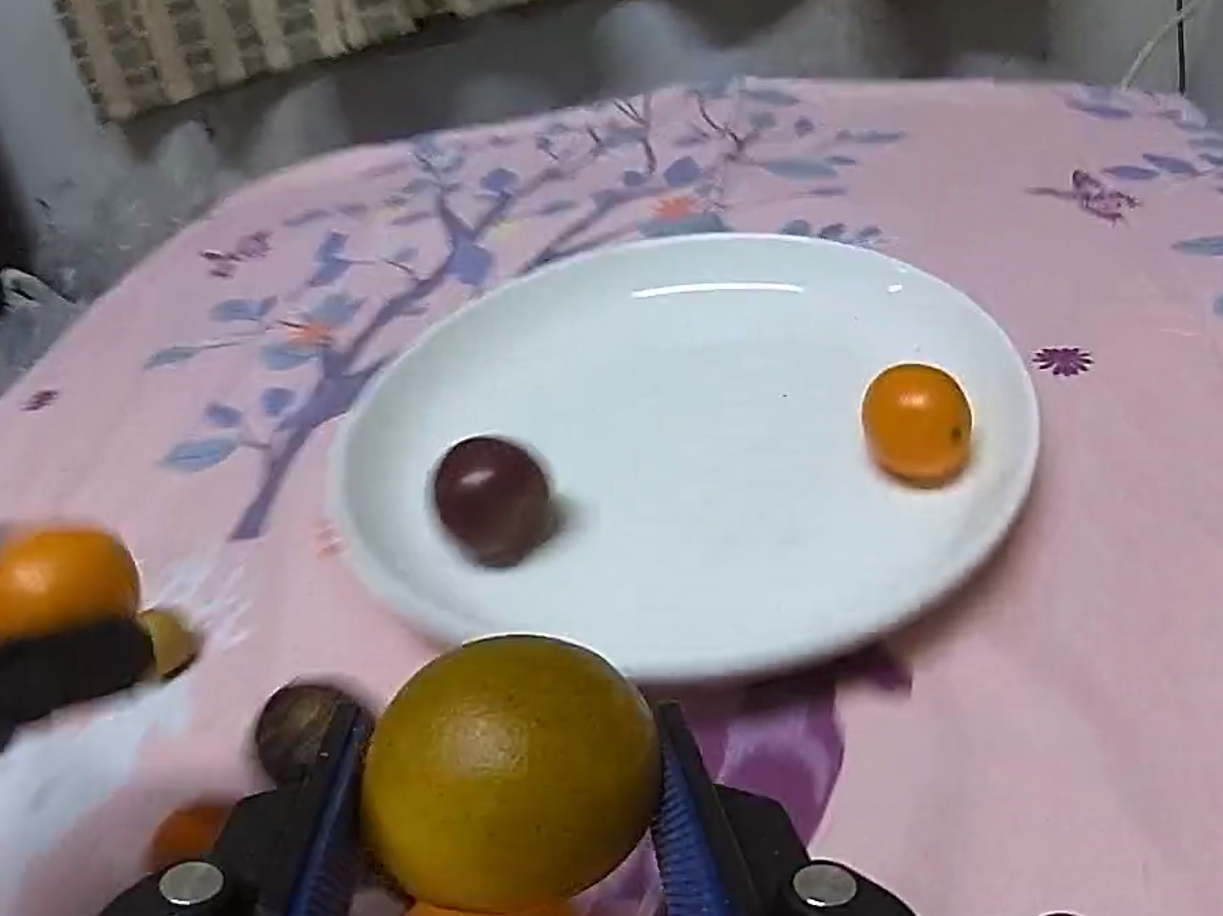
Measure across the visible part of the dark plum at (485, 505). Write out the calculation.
Real span ≈ 3.8 cm
Edges: (448, 535), (539, 462)
Span in the image = √((539 − 448)² + (535 − 462)²) = 117 px
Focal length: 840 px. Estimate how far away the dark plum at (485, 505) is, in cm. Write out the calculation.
Depth = focal length × real span / span in the image = 840 × 3.8 / 117 = 27.3 cm
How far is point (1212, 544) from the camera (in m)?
0.201
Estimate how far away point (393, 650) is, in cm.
27.5
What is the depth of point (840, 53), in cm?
90.9
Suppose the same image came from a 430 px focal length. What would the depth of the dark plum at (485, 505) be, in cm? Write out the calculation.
Depth = focal length × real span / span in the image = 430 × 3.8 / 117 = 14.0 cm
